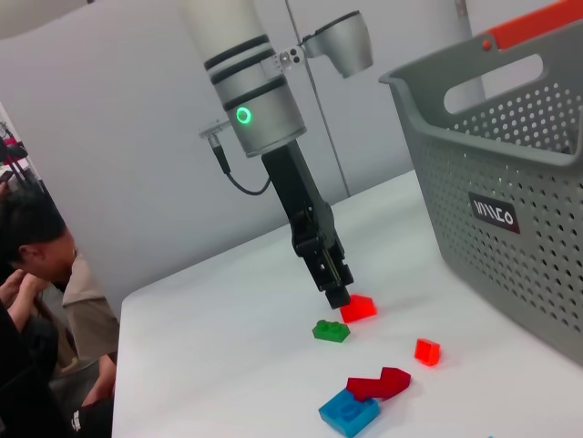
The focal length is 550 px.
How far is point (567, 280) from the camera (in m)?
0.345
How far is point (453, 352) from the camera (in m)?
0.440
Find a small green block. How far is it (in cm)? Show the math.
Position in the image: (334, 332)
Edges: (313, 329), (349, 333)
Span in the image = √((349 − 313)² + (333 − 329)²) = 36 px
Real span ≈ 3.4 cm
Distance = focal length × real span / span in the image = 550 × 3.4 / 36 = 51.9 cm
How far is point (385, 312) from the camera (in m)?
0.523
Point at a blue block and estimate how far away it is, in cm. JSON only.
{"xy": [349, 415], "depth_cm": 39.7}
